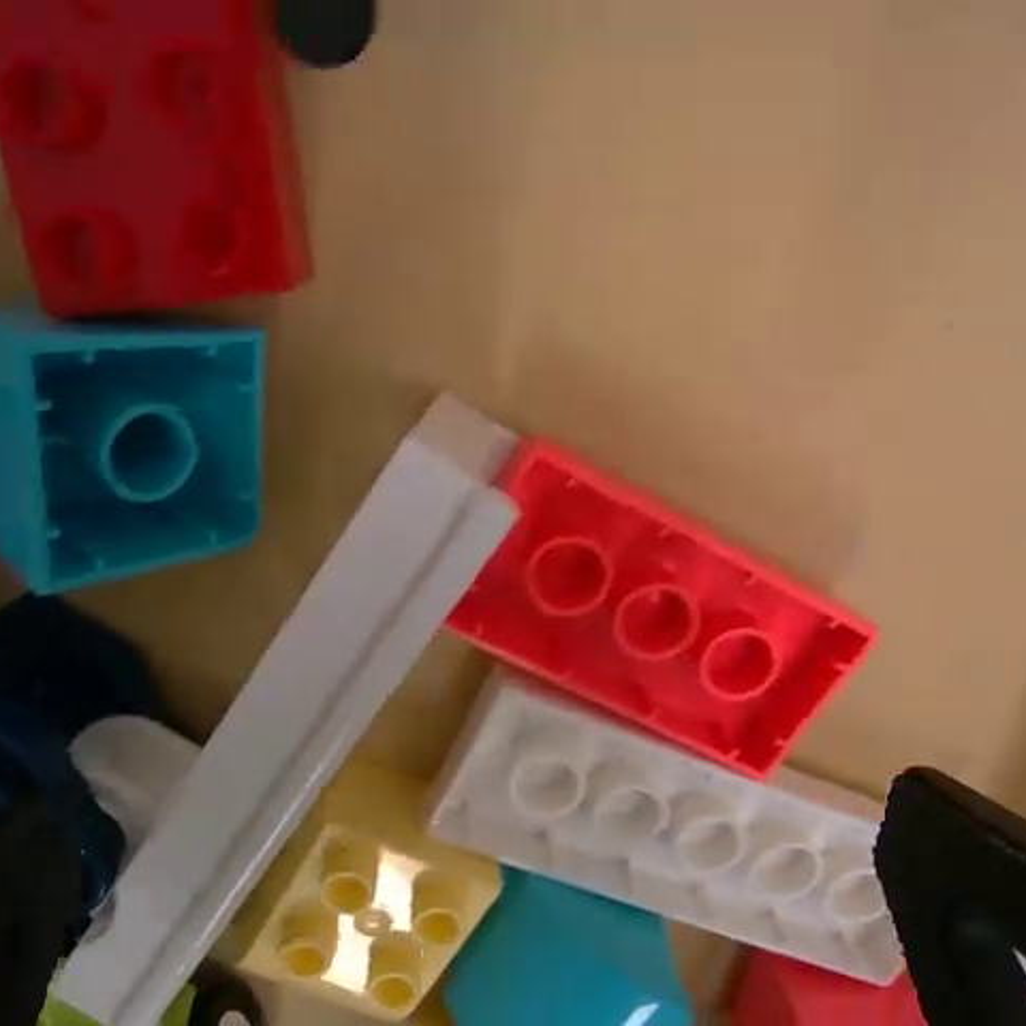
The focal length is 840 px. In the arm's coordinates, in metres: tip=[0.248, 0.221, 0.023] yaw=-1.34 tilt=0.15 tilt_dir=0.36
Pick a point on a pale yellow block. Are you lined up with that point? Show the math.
Pale yellow block: pixel (366, 900)
Spot straight below the gripper: (483, 666)
Offset right in the picture ≈ -0.020 m
Offset up in the picture ≈ -0.040 m
Picture right, in the arm's axes = (cos(yaw), sin(yaw)) = (cos(-1.34), sin(-1.34)) = (0.229, -0.973)
Picture up, in the arm's axes = (-sin(yaw), cos(yaw)) = (0.973, 0.229)
Move = offset right × picture right + offset up × picture up = -0.020 × (0.229, -0.973) + (-0.040) × (0.973, 0.229) = (-0.044, 0.010) m
Target = tip + move = (0.248, 0.221) + (-0.044, 0.010) = (0.204, 0.231) m
Length of the move = √((-0.044)² + 0.010²) = 0.045 m
Lined up (within 0.02 m)? 0.045 ≥ 0.02, so no
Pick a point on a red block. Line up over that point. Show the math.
Red block: pixel (661, 605)
Spot straight below the gripper: (483, 666)
Offset right in the picture ≈ 0.028 m
Offset up in the picture ≈ 0.009 m
Picture right, in the arm's axes = (cos(yaw), sin(yaw)) = (cos(-1.34), sin(-1.34)) = (0.229, -0.973)
Picture up, in the arm's axes = (-sin(yaw), cos(yaw)) = (0.973, 0.229)
Move = offset right × picture right + offset up × picture up = 0.028 × (0.229, -0.973) + 0.009 × (0.973, 0.229) = (0.015, -0.025) m
Target = tip + move = (0.248, 0.221) + (0.015, -0.025) = (0.263, 0.196) m
Length of the move = √(0.015² + (-0.025)²) = 0.029 m
Lined up to begin with (within 0.02 m)? 0.029 ≥ 0.02, so no
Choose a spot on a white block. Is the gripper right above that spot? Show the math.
White block: pixel (661, 821)
Spot straight below the gripper: (483, 666)
Offset right in the picture ≈ 0.030 m
Offset up in the picture ≈ -0.030 m
Picture right, in the arm's axes = (cos(yaw), sin(yaw)) = (cos(-1.34), sin(-1.34)) = (0.229, -0.973)
Picture up, in the arm's axes = (-sin(yaw), cos(yaw)) = (0.973, 0.229)
Move = offset right × picture right + offset up × picture up = 0.030 × (0.229, -0.973) + (-0.030) × (0.973, 0.229) = (-0.022, -0.036) m
Target = tip + move = (0.248, 0.221) + (-0.022, -0.036) = (0.226, 0.185) m
Length of the move = √((-0.022)² + (-0.036)²) = 0.042 m
Lined up (within 0.02 m)? 0.042 ≥ 0.02, so no
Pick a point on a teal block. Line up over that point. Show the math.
Teal block: pixel (118, 449)
Spot straight below the gripper: (483, 666)
Offset right in the picture ≈ -0.049 m
Offset up in the picture ≈ 0.037 m
Picture right, in the arm's axes = (cos(yaw), sin(yaw)) = (cos(-1.34), sin(-1.34)) = (0.229, -0.973)
Picture up, in the arm's axes = (-sin(yaw), cos(yaw)) = (0.973, 0.229)
Move = offset right × picture right + offset up × picture up = -0.049 × (0.229, -0.973) + 0.037 × (0.973, 0.229) = (0.025, 0.056) m
Target = tip + move = (0.248, 0.221) + (0.025, 0.056) = (0.273, 0.277) m
Length of the move = √(0.025² + 0.056²) = 0.061 m
Lined up to begin with (within 0.02 m)? 0.061 ≥ 0.02, so no
